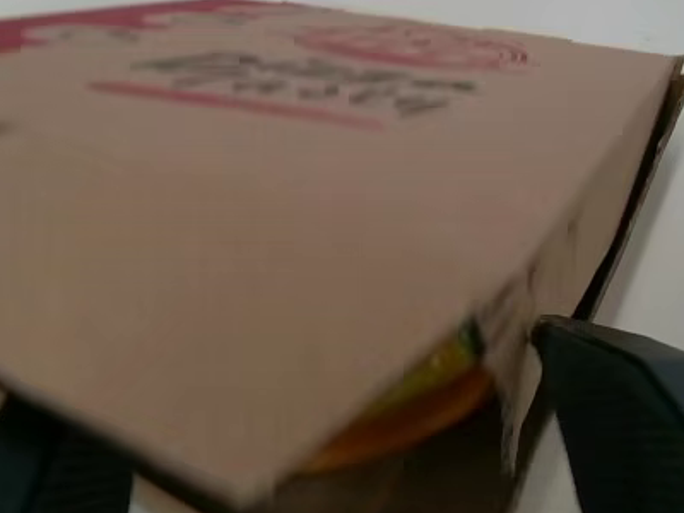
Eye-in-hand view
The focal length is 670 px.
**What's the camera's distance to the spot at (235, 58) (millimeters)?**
179 mm

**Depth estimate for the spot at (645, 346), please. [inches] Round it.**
3 in

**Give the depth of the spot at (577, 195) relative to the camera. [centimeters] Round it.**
11 cm

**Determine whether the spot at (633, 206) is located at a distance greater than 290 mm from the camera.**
no

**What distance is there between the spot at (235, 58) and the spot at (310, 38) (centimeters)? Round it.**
5 cm

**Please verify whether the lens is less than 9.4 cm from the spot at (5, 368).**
yes

